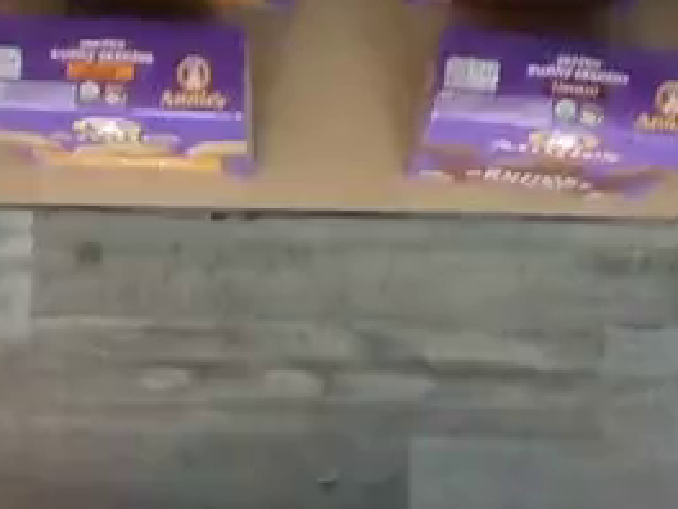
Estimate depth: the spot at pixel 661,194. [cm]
95.3 cm
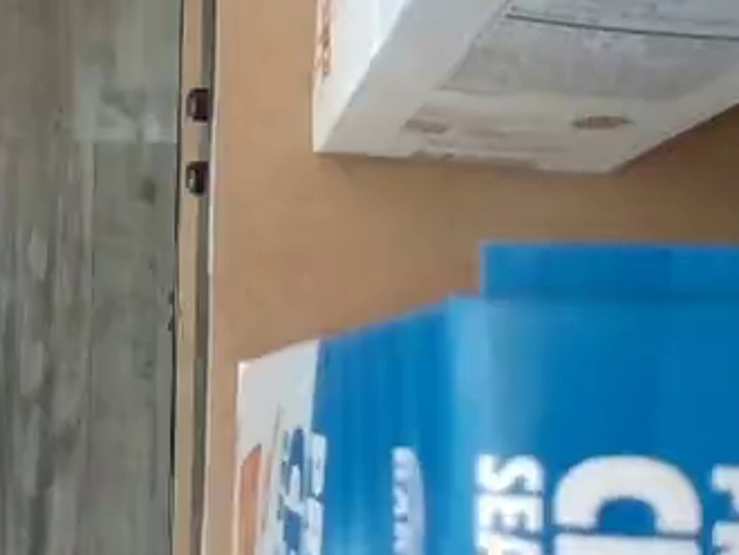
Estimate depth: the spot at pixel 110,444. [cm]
100.4 cm
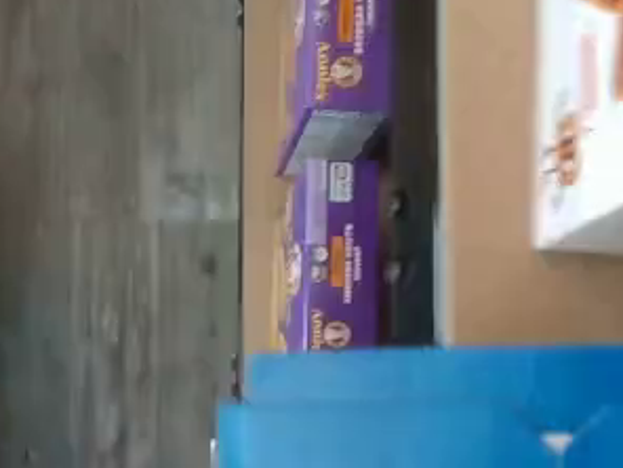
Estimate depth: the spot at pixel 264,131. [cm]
101.4 cm
